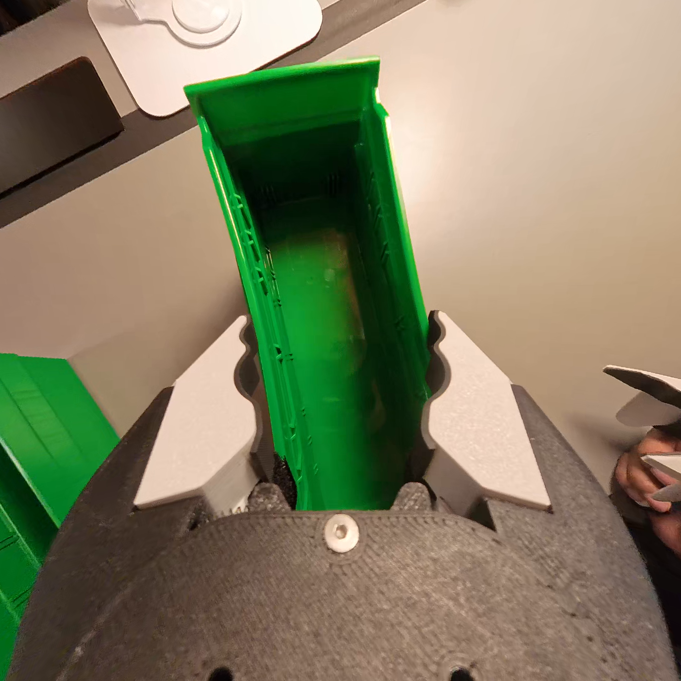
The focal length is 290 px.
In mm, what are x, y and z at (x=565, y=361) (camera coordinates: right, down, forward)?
(241, 23, 306)

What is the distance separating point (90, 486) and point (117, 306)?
0.32m

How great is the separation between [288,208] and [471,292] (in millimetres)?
206

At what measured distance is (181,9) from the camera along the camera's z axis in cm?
30.8

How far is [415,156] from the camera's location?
31.3 cm

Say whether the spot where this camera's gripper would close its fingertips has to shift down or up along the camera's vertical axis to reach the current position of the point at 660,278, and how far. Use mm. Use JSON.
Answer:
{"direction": "up", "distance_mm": 50}

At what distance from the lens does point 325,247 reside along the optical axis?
245 millimetres

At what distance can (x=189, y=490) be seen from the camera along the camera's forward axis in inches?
2.39

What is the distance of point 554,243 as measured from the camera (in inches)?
12.17

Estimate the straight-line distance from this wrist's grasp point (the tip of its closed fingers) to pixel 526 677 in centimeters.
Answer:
13.2

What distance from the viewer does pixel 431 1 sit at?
0.32 m

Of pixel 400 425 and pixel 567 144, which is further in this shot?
pixel 567 144

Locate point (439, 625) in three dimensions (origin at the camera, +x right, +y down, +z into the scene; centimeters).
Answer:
(1.4, 4.1, 4.1)

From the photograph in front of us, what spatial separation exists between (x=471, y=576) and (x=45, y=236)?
0.46 metres

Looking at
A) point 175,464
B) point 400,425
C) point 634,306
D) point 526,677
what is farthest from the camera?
point 634,306

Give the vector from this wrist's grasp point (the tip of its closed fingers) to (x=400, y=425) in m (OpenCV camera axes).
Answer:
(0.047, 0.082, 0.070)

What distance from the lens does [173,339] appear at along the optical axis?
0.31m

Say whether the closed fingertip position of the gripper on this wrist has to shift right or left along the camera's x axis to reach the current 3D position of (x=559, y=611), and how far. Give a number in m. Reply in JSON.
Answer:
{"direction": "right", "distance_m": 0.032}

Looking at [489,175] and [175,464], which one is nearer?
[175,464]

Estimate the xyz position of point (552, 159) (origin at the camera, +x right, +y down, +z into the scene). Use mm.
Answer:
(231, -197, 311)

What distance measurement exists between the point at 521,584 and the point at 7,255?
49.4cm

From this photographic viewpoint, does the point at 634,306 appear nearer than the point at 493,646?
No

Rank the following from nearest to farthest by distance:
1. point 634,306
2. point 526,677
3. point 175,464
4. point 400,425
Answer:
point 526,677, point 175,464, point 400,425, point 634,306

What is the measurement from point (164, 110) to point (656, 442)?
59.7cm

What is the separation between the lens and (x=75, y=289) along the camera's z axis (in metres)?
0.31

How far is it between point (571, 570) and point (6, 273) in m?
0.50

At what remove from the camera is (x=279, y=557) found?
47 mm
